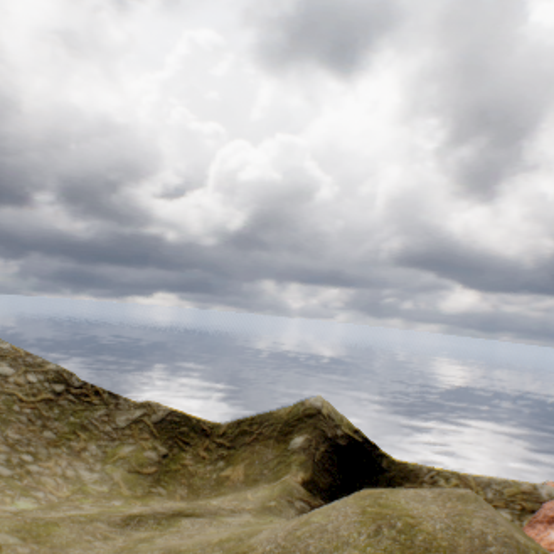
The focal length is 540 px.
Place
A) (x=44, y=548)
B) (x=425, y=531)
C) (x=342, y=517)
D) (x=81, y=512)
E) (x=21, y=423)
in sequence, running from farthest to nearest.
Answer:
(x=21, y=423) > (x=81, y=512) > (x=44, y=548) > (x=342, y=517) > (x=425, y=531)

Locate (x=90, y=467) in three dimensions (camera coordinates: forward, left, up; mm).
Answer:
(26755, 9895, -10190)

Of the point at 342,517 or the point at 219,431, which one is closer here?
the point at 342,517

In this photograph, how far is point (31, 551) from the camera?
12538 mm

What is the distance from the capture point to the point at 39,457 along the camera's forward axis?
83.2 ft

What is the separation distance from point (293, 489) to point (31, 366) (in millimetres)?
18177

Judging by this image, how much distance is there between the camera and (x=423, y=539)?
31.3 ft

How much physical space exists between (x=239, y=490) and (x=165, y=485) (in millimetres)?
3979

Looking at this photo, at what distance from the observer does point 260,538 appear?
1127 cm

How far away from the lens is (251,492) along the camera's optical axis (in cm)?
2496

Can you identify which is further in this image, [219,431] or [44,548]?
[219,431]

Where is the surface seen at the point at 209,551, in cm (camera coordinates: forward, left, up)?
(1187, 158, -642)

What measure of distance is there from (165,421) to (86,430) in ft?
15.3

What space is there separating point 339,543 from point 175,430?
74.9 ft

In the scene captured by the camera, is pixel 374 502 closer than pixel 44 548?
Yes

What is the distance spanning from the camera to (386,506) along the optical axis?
10965 mm

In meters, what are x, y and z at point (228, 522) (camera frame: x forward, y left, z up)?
(17.66, 1.71, -8.50)

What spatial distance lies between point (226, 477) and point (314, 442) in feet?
16.6

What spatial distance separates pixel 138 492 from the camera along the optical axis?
25363mm

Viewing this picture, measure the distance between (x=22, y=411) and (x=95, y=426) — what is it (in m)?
4.10

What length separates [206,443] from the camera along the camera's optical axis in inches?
1205

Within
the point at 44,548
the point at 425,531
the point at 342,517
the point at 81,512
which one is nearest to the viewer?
the point at 425,531

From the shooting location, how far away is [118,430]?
30.2 meters
